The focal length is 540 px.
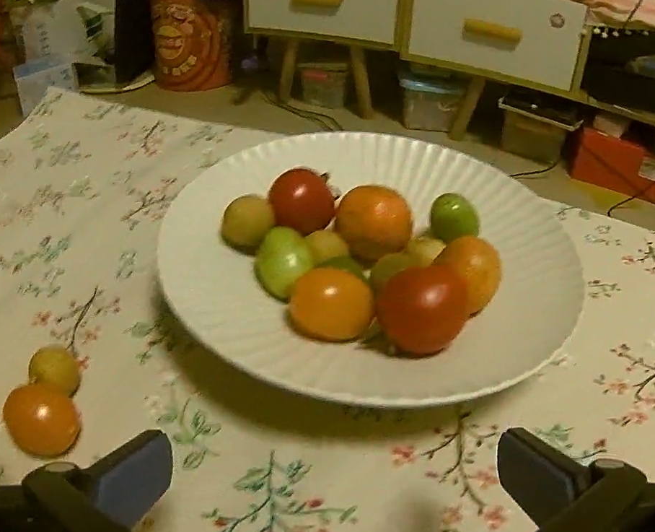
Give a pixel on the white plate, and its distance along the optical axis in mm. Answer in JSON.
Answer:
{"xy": [527, 355], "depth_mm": 204}

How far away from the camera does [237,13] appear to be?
134.5cm

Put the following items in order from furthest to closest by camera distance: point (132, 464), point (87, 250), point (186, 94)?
point (186, 94), point (87, 250), point (132, 464)

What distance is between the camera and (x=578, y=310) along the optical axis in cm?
22.1

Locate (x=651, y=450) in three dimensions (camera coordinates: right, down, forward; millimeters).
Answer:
(149, 82, 202)

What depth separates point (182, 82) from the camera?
1.397 metres

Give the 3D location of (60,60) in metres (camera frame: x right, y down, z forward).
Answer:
(-0.781, -0.618, 1.363)

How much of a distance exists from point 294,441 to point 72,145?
0.345m

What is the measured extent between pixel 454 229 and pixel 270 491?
0.160 m

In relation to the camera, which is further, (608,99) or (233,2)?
(233,2)

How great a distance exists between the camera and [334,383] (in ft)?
0.628

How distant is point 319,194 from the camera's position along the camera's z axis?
27.7 cm

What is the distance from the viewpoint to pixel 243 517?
0.602ft

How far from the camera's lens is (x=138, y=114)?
454 millimetres

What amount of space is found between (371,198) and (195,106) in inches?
46.15

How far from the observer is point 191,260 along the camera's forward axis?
245 millimetres

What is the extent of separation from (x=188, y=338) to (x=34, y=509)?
185mm

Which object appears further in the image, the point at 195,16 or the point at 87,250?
the point at 195,16
